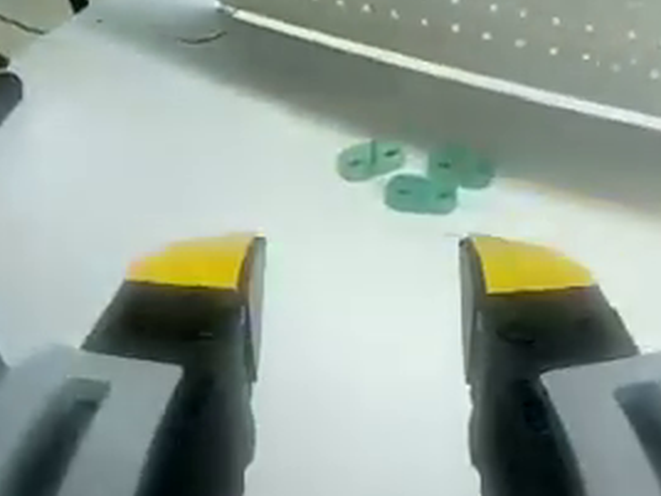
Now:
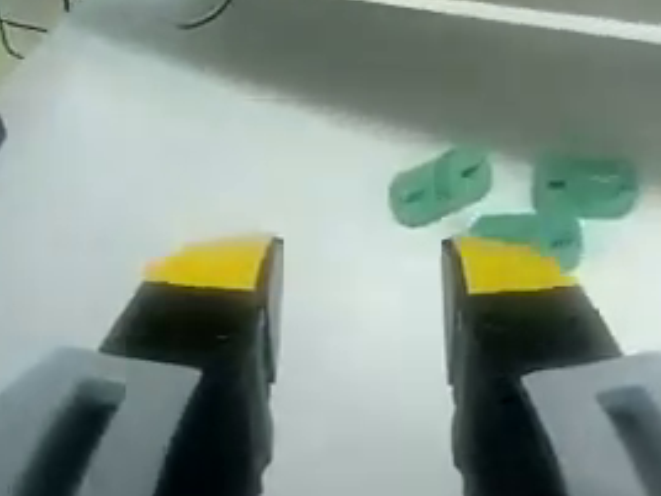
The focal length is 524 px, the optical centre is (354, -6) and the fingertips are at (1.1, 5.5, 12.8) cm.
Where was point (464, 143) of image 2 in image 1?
[388, 138]
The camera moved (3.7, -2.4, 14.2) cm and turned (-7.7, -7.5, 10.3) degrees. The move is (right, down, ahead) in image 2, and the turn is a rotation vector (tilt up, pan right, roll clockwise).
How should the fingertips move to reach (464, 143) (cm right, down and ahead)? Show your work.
In image 1: (388, 138)
Lens distortion: small
Without the rotation = (388, 138) rotated by (7.7, 7.5, -10.3) degrees = (475, 52)
Disparity in y = 52 - 143 = -91 px
Pixels from centre = 52 - (-6) = 58 px
Depth = (focal length * move down - pixels from centre * move ahead) / disparity = (524 * (-2.4) - 58 * 14.2) / (-91) = (-1257.6 - 823.6) / (-91) = -2081.2 / (-91) = 22.9 cm
Right of the camera ≈ 5.0 cm
Down from the camera ≈ 6.8 cm
Offset = (right, down, depth) - fingertips = (5.0, 6.8, 22.9) - (1.1, 5.5, 12.8) = (3.9, 1.3, 10.1) cm
Between the fingers? no
